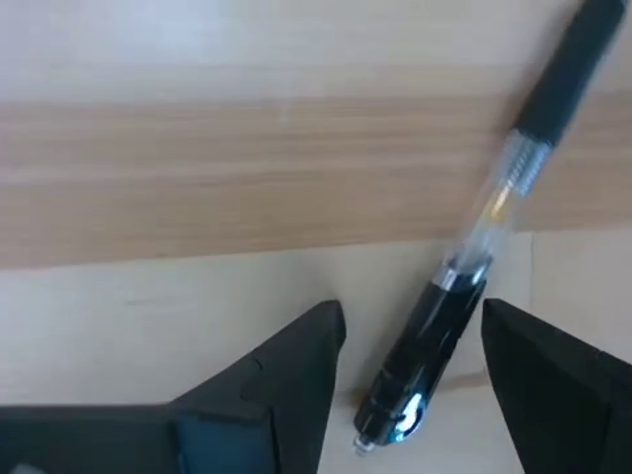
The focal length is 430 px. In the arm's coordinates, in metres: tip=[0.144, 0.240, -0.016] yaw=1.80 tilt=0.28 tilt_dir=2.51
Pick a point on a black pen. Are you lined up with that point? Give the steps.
Black pen: pixel (391, 411)
Going straight down, the gripper lands at: (409, 313)
Offset right in the image ≈ -0.007 m
Offset up in the image ≈ -0.022 m
Image right, in the arm's axes = (cos(yaw), sin(yaw)) = (cos(1.80), sin(1.80)) = (-0.227, 0.974)
Image up, in the arm's axes = (-sin(yaw), cos(yaw)) = (-0.974, -0.227)
Move = offset right * image right + offset up * image up = -0.007 * (-0.227, 0.974) + (-0.022) * (-0.974, -0.227) = (0.023, -0.002) m
Target = tip + move = (0.144, 0.240) + (0.023, -0.002) = (0.167, 0.238) m
Length of the move = sqrt(0.023^2 + (-0.002)^2) = 0.023 m
Lined up (within 0.02 m)? 0.023 >= 0.02, so no
